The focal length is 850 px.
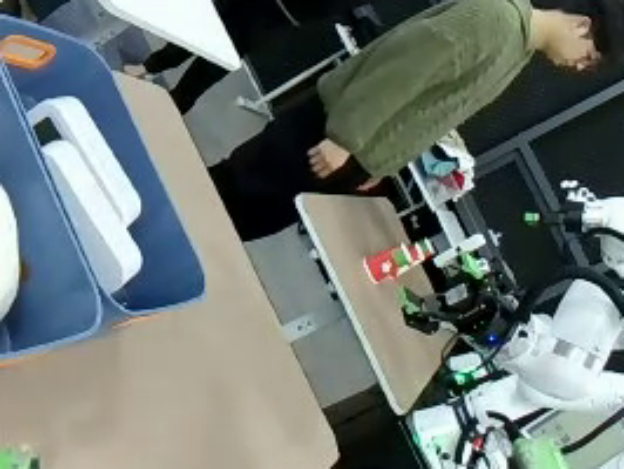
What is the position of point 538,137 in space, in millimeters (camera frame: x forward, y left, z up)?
(4387, -1200, 515)

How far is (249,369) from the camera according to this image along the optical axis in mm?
1029

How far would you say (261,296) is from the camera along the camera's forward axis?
3.847 feet

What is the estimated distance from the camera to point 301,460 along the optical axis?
3.379 ft

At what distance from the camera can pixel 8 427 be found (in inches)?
23.05

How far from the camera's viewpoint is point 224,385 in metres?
0.944

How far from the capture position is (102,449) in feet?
2.238

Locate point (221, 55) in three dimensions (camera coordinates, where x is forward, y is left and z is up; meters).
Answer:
(1.681, 0.180, 0.361)

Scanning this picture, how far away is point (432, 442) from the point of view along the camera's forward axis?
6.838 feet

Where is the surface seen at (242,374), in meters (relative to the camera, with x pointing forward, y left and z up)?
(1.000, 0.082, -0.166)

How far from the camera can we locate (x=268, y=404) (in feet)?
3.371

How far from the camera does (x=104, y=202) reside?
2.300ft
